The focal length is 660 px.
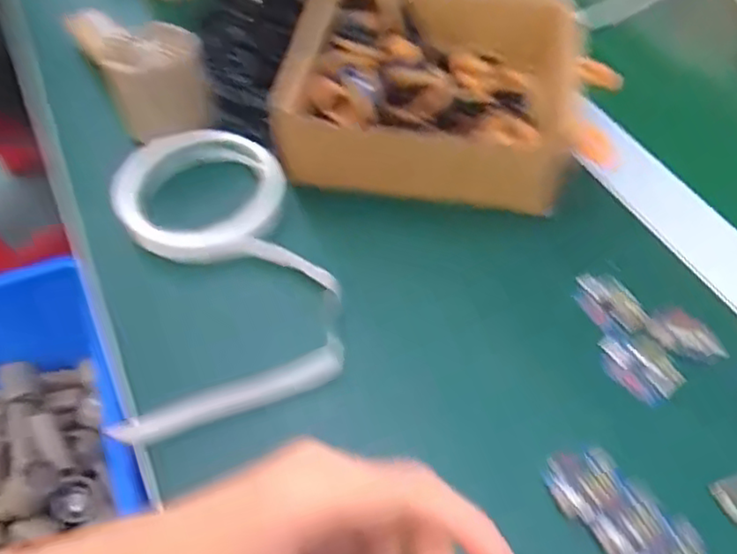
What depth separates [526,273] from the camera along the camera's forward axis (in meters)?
0.42

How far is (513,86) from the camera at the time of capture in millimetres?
443

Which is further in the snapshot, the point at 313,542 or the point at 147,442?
the point at 147,442

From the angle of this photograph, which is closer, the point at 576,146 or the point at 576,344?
the point at 576,146

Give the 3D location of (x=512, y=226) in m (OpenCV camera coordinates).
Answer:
(0.088, -0.031, 0.397)

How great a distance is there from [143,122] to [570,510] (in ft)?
1.20

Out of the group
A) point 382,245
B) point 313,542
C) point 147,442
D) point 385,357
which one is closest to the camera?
point 313,542

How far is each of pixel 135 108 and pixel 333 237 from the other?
6.64 inches

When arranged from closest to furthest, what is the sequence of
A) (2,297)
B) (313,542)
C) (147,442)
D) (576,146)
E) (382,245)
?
(313,542), (147,442), (576,146), (382,245), (2,297)

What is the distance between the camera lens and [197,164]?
1.383ft

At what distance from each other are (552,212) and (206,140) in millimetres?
219

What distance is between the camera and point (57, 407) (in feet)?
3.11

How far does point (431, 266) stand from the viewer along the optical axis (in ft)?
1.37

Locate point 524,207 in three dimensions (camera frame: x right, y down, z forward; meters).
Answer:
(0.096, -0.042, 0.400)

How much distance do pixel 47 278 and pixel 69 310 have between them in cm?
5.6

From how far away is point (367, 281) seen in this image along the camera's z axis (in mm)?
422

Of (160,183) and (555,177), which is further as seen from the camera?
(160,183)

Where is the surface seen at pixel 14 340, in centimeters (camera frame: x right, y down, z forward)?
(-47.7, 8.5, 88.4)

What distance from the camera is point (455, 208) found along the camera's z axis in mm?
395

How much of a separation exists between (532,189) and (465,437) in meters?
0.18

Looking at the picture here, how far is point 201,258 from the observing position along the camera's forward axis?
0.38 meters

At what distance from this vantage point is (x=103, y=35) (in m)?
0.44

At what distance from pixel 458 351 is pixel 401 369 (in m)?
0.04
